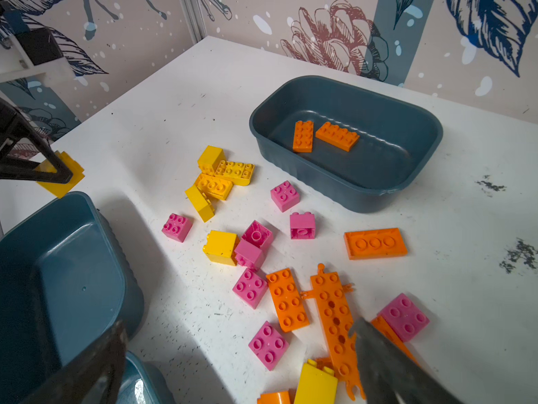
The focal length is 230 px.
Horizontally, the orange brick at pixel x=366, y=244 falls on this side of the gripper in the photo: right
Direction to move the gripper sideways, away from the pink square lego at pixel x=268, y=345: left.
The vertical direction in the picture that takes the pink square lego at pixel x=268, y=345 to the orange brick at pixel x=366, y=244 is up.
